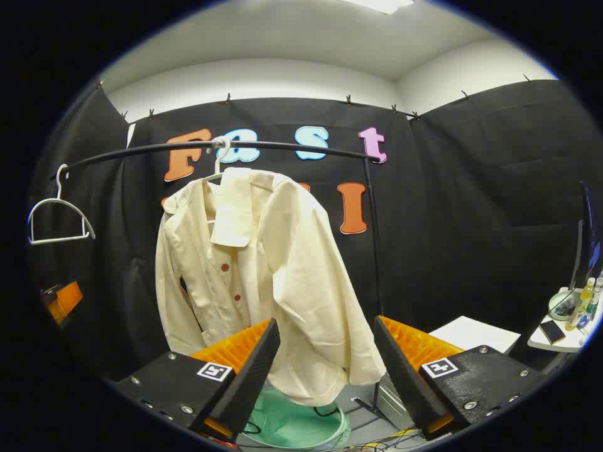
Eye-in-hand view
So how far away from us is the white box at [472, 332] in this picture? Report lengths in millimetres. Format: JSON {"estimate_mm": 534}
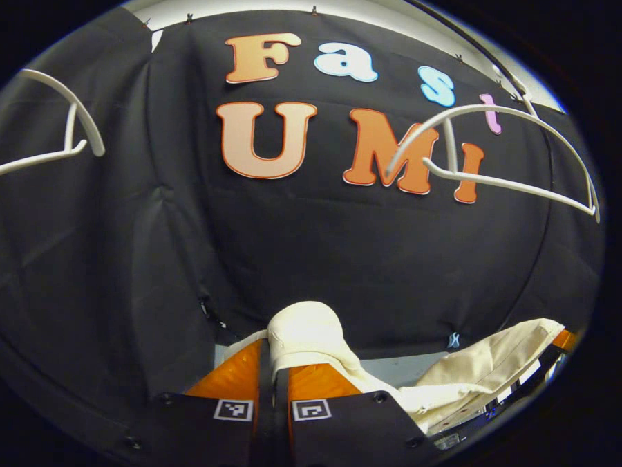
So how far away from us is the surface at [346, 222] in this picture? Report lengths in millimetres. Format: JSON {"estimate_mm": 841}
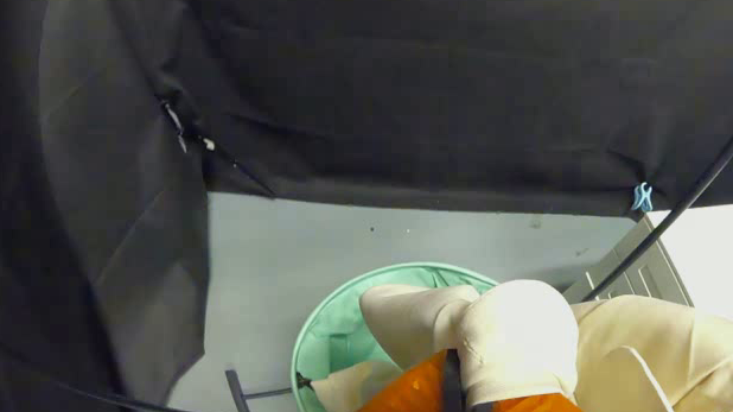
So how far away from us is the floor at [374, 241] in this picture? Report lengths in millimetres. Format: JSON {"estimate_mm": 1280}
